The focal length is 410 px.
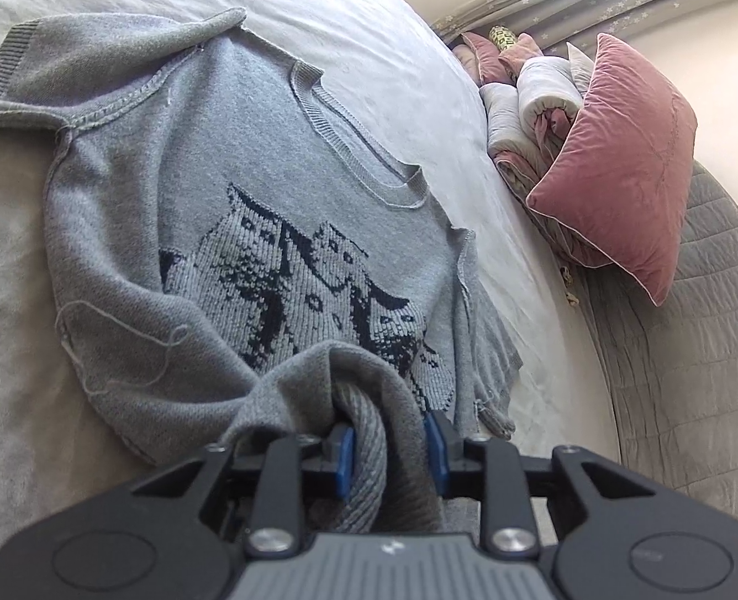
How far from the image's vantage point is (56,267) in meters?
0.124

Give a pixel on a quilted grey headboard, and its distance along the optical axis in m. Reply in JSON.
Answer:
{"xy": [728, 331], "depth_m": 0.751}

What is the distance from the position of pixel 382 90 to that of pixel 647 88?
0.736 metres

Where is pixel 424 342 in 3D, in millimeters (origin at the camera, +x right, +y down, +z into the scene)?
(44, 34, 326)

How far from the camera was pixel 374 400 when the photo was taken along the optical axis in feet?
0.467

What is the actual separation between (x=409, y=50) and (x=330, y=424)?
834 mm

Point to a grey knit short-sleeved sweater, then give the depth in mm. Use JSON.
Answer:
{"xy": [242, 241], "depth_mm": 211}

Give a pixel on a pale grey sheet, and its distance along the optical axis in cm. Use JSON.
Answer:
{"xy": [340, 5], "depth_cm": 54.1}

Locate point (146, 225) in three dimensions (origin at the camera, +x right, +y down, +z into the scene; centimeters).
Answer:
(-9.5, -3.3, 15.5)

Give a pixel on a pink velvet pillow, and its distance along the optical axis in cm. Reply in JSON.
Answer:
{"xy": [623, 159], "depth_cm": 71.1}

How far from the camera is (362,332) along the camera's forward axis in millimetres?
267

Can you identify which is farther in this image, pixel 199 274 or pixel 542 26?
pixel 542 26

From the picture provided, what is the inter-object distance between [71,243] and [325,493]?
0.430 ft

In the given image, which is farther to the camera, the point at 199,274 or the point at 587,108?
the point at 587,108

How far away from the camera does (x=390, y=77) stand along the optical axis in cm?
55.3

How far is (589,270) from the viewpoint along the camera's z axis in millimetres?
1079

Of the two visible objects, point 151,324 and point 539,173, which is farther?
point 539,173

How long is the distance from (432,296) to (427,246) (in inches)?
3.13

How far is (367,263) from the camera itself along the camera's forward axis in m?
0.303

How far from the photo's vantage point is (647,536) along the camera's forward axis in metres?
0.050

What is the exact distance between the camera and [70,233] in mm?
131
